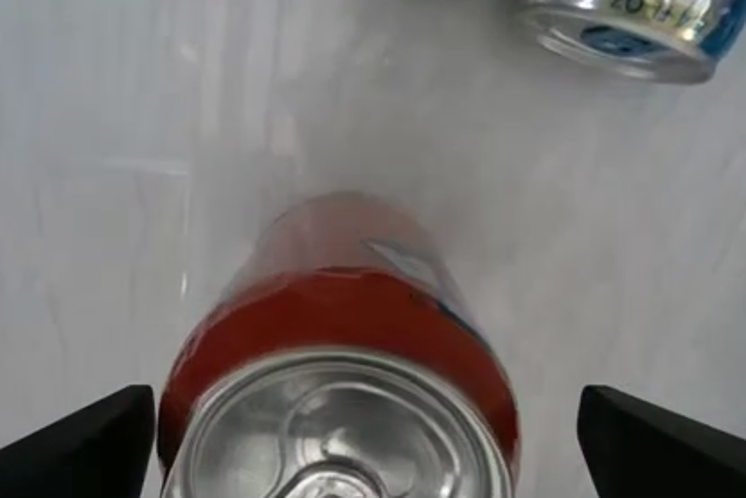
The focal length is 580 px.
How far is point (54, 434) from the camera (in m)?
0.084
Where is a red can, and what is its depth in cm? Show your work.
Position in the image: (340, 416)
Edges: (160, 408), (515, 408)
Span in pixels = 515 - 160 = 355 px
Real span: about 5.9 cm
Depth = focal length * real span / span in pixels = 580 * 5.9 / 355 = 9.6 cm
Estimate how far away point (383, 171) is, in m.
0.196
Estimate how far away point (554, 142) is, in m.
0.189
